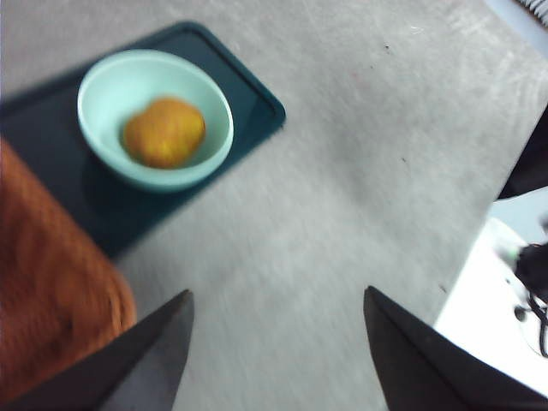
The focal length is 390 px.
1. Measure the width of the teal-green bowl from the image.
5 inches.
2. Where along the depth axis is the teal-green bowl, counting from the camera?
14 inches.
